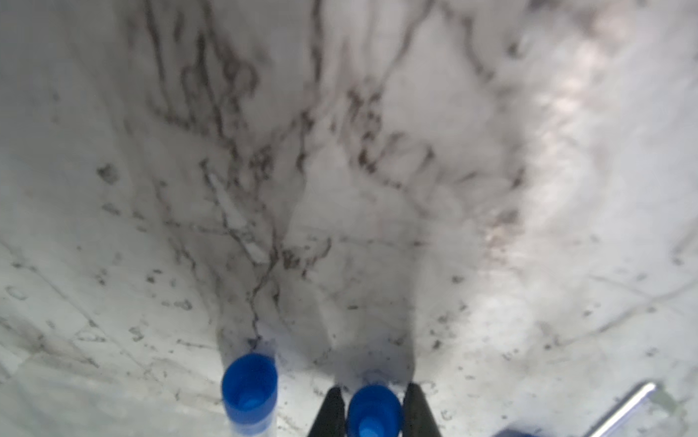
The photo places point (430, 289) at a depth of 2.9 inches.
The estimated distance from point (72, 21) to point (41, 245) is 2.4 inches.
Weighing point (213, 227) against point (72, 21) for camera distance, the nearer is point (72, 21).
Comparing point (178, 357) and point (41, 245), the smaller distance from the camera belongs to point (41, 245).
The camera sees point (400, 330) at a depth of 3.3 inches.
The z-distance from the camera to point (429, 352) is 3.5 inches.
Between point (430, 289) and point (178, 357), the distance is 3.4 inches.
